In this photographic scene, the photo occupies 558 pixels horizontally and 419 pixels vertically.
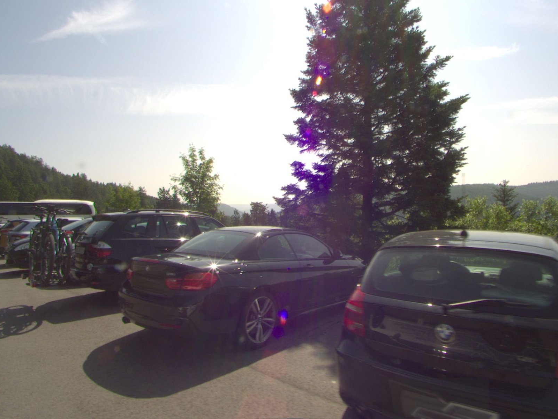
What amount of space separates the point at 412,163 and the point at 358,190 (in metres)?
1.73

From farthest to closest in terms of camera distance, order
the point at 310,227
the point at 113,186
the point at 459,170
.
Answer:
1. the point at 113,186
2. the point at 310,227
3. the point at 459,170

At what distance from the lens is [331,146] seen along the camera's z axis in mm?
12823

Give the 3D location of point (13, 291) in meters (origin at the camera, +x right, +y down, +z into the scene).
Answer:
(-5.41, 1.62, 7.19)

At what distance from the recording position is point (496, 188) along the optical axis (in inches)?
880

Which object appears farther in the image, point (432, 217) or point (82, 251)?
point (432, 217)

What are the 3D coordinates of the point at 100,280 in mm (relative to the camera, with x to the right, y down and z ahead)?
(-2899, 1106, 5672)

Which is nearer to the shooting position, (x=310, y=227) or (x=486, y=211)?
(x=310, y=227)

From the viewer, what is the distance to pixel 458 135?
10.2m

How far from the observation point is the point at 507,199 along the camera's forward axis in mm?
22022

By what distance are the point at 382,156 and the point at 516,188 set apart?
1700cm

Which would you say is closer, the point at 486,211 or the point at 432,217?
the point at 432,217

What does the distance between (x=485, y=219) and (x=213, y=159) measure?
1309cm

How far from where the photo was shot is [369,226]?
434 inches

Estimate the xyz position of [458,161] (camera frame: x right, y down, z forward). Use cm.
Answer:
(553, -143, 1037)

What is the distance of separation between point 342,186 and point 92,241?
6.82m

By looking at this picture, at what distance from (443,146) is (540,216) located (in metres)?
9.17

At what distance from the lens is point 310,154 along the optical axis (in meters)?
12.8

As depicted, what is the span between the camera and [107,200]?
2752cm

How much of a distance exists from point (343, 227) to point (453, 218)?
11.3 ft

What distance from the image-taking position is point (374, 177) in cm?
1093

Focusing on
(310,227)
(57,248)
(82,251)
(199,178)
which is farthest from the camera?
(199,178)

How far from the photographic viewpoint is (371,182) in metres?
10.6
